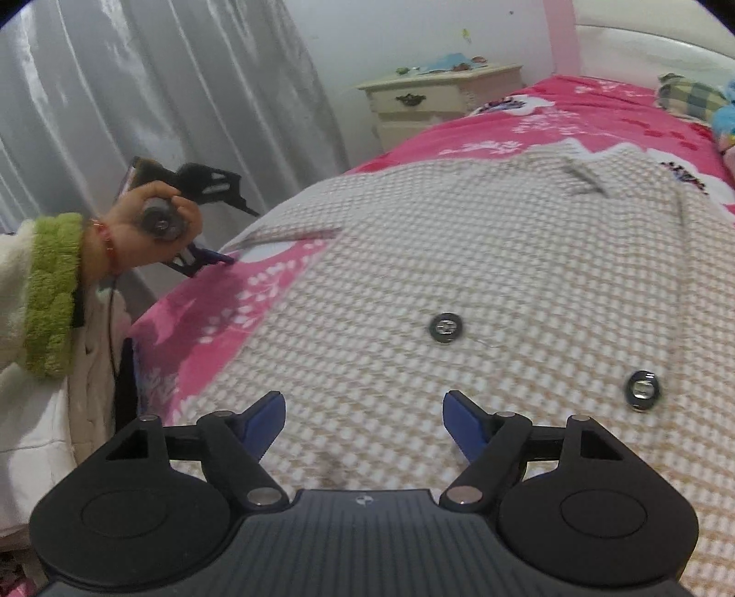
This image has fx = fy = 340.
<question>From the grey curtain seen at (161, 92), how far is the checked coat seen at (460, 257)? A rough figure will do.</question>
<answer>~119 centimetres</answer>
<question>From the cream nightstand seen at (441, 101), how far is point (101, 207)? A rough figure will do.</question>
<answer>~124 centimetres</answer>
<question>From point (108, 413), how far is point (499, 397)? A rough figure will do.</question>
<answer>~34 centimetres</answer>
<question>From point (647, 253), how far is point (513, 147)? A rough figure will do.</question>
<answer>~33 centimetres</answer>
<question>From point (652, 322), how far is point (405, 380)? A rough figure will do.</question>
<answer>~20 centimetres</answer>
